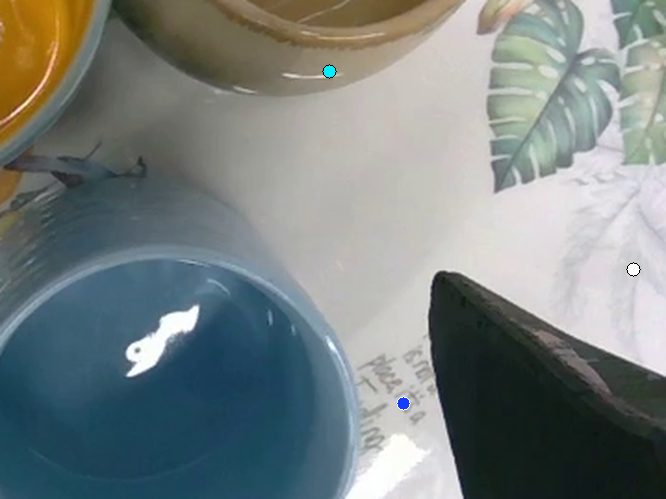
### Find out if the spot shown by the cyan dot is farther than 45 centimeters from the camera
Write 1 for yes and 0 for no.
0

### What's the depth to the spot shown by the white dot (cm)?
32.4

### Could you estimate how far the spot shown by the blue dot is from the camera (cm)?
29.6

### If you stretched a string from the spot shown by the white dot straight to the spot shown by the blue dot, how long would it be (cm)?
10.3

